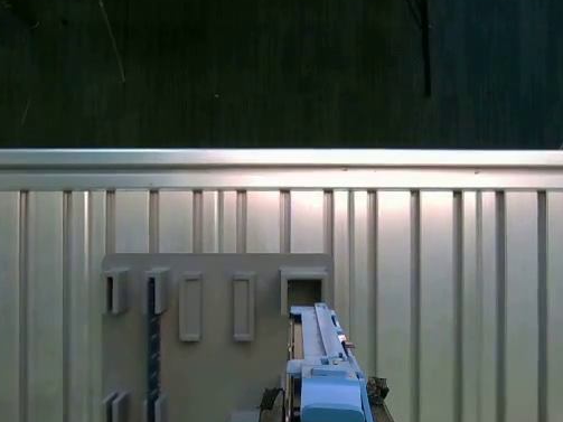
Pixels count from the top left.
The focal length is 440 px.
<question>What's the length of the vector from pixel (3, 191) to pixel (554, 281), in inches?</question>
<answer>20.1</answer>
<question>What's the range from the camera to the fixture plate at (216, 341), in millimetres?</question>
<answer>389</answer>
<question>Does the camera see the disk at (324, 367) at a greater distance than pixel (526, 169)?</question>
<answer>No</answer>
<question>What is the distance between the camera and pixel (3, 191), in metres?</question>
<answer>0.406</answer>
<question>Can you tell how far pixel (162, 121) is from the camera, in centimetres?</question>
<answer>124.1</answer>
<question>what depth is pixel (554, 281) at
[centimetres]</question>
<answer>39.8</answer>
